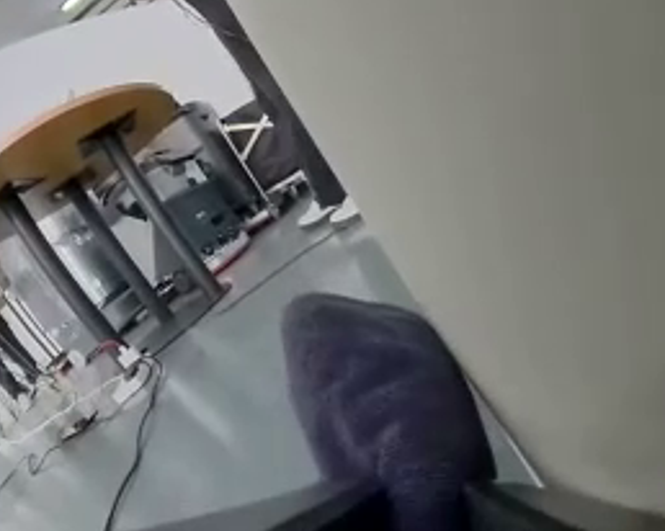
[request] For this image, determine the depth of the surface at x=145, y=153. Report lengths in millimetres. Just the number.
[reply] 1990
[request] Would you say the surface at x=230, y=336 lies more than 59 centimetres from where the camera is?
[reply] Yes
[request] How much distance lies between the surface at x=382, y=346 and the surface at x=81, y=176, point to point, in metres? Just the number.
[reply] 1.837
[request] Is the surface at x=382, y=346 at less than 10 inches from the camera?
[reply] Yes
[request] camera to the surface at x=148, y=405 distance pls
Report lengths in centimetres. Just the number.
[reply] 82.0
